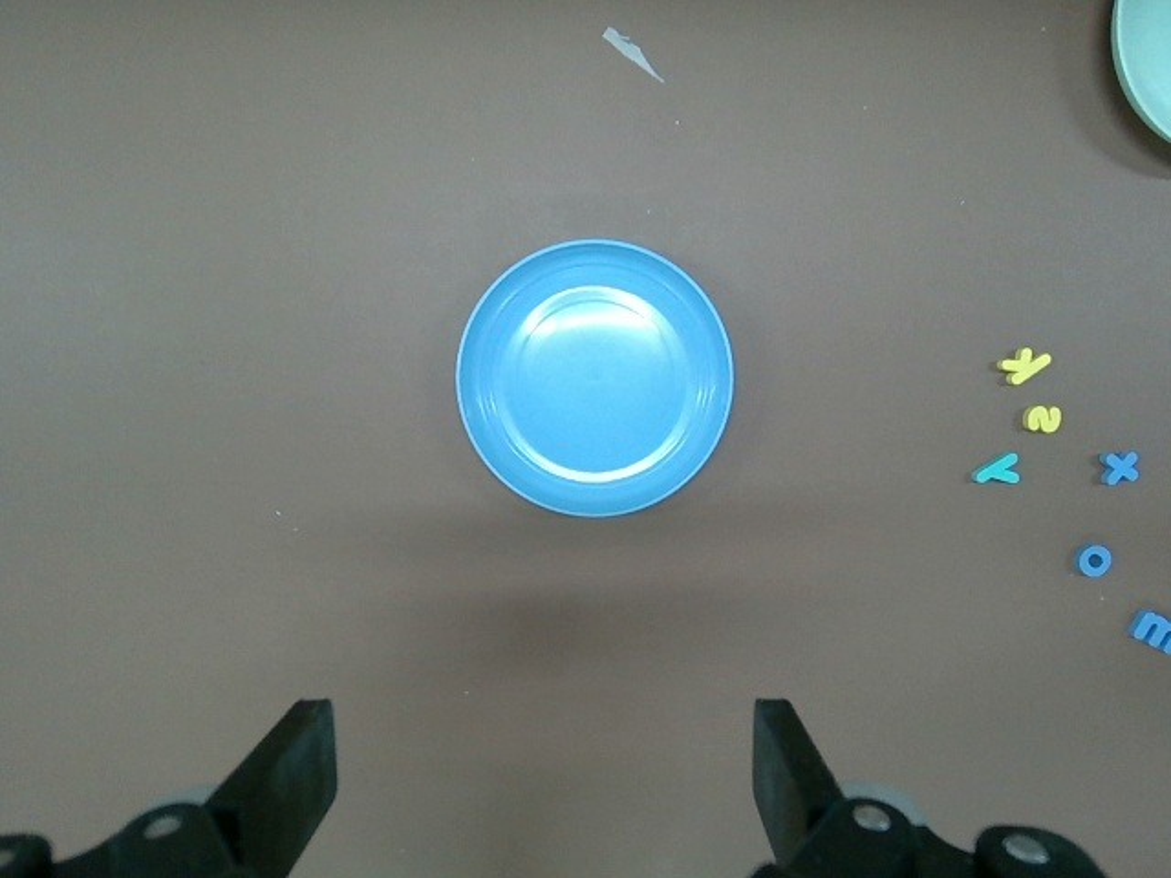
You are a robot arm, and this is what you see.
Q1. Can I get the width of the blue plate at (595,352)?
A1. 19.8 centimeters.

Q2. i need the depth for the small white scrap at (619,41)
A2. 50.1 centimeters.

